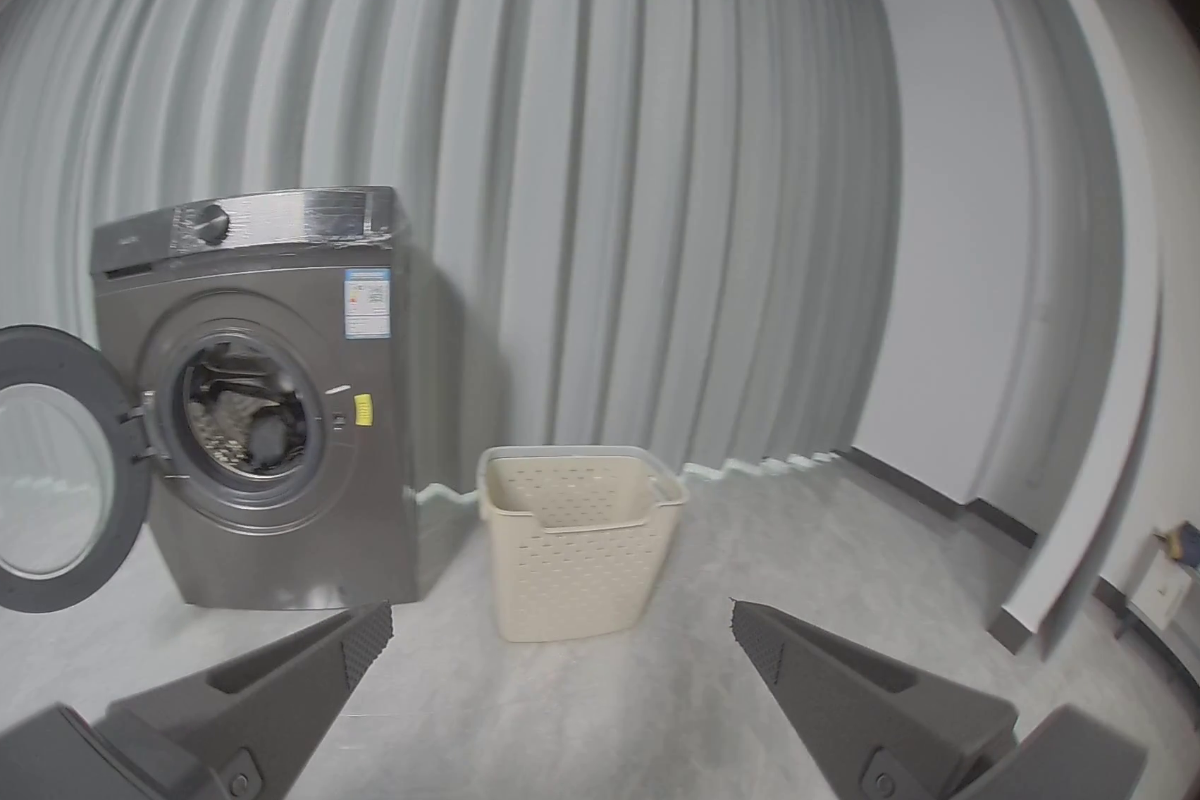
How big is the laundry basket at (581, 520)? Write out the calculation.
Real size ≈ 42.3 cm
Opposite edges: (580, 447), (584, 636)
Size in pixels = √((584 - 580)² + (636 - 447)²) = 189 px
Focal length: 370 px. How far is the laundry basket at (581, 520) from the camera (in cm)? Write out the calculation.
Depth = focal length × real size / size in pixels = 370 × 42.3 / 189 = 82.8 cm
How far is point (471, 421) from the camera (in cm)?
115.7
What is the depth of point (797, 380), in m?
1.444
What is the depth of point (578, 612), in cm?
69.2
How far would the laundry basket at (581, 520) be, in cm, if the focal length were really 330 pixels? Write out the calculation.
Depth = focal length × real size / size in pixels = 330 × 42.3 / 189 = 73.9 cm
